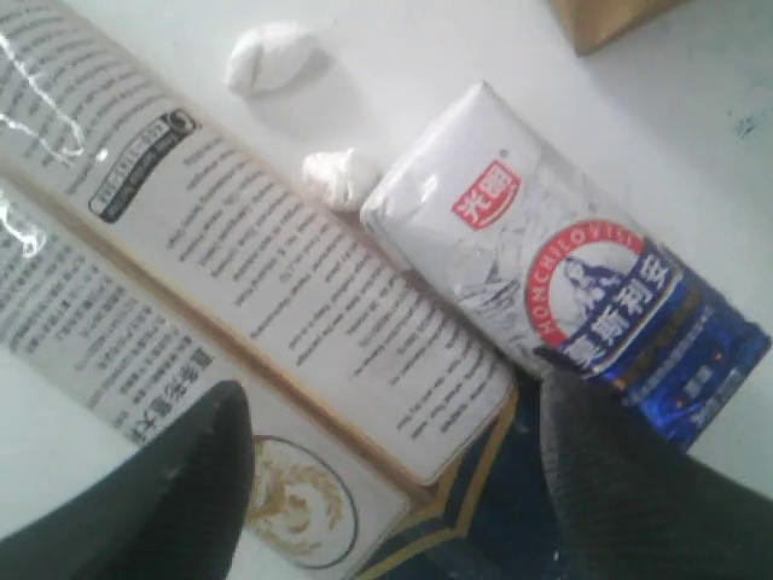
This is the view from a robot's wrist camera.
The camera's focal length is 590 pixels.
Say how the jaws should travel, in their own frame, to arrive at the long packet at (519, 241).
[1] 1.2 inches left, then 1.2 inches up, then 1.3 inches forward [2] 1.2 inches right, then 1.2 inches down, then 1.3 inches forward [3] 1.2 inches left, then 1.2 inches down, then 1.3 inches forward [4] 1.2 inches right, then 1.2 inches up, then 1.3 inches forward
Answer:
4
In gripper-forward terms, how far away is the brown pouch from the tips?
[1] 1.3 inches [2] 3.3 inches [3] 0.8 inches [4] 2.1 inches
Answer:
2
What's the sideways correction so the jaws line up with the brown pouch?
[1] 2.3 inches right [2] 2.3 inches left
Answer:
1
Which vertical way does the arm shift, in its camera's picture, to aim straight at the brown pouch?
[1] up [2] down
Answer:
1
